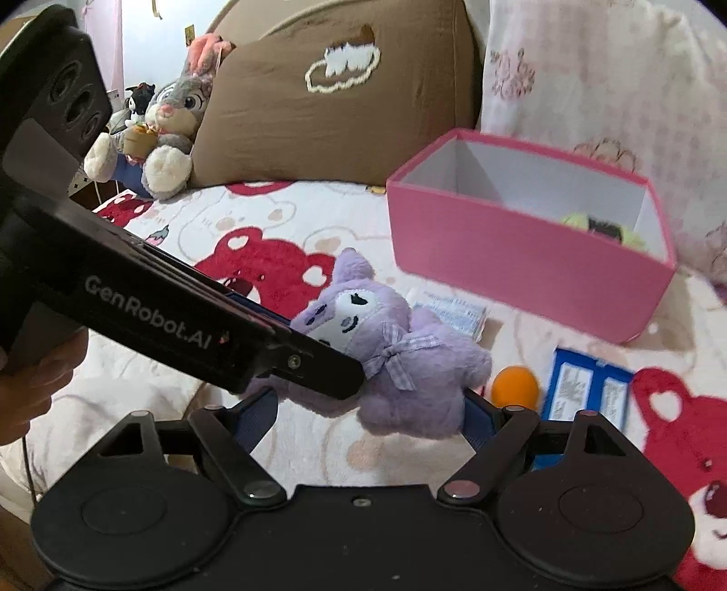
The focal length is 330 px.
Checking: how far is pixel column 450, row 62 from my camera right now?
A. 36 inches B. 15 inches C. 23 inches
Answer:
B.
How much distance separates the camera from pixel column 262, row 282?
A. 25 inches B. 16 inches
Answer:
B.
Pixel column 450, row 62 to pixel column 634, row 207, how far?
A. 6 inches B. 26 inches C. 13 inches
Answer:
C.
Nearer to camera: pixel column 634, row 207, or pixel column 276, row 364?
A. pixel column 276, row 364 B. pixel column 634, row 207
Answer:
A.
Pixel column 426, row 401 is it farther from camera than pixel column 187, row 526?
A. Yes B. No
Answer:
A.
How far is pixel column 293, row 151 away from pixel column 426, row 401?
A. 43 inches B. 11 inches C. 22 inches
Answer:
C.
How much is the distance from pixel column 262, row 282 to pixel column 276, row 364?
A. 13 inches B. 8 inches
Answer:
A.
